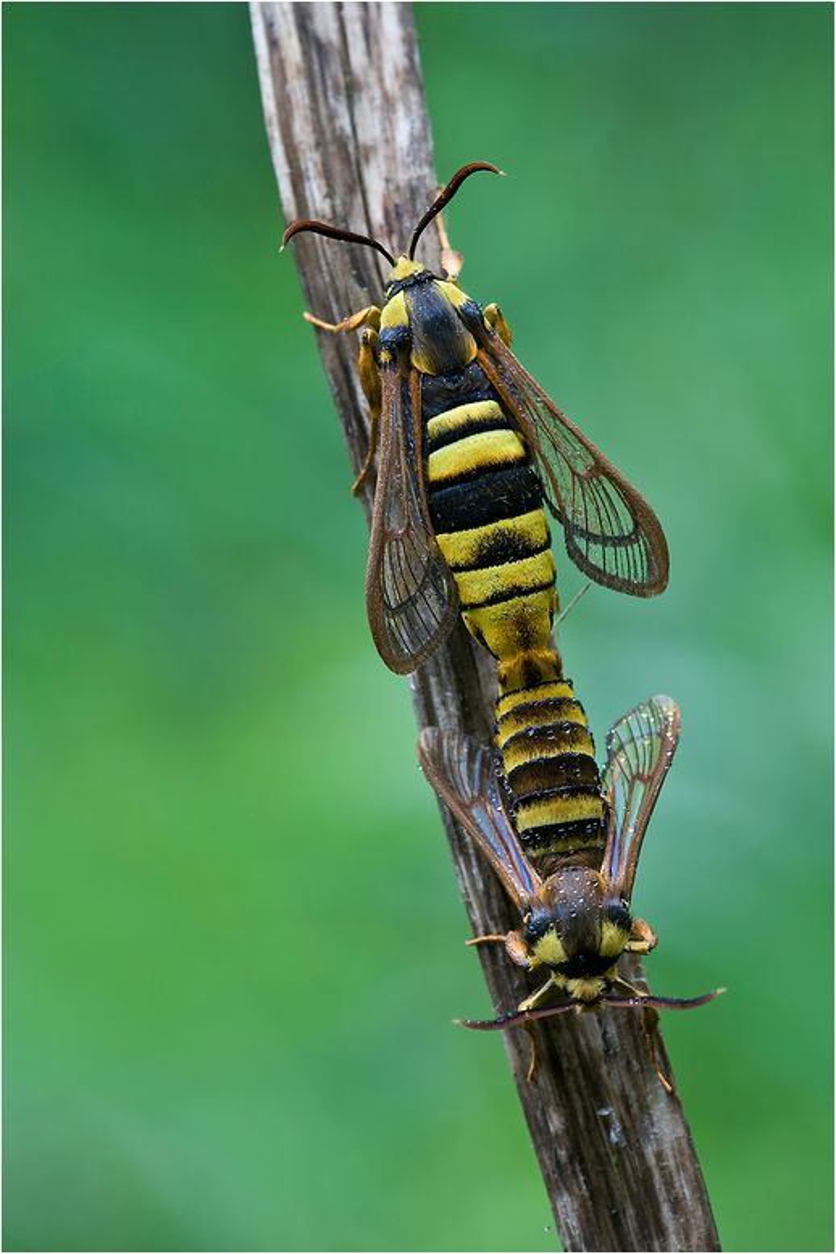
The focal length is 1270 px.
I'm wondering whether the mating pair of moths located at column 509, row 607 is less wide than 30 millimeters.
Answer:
yes
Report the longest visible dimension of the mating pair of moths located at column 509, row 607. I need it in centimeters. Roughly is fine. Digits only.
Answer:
4
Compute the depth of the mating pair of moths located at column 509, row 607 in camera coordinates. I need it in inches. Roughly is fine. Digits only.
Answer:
3
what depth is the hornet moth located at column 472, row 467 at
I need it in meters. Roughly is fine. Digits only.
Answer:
0.07
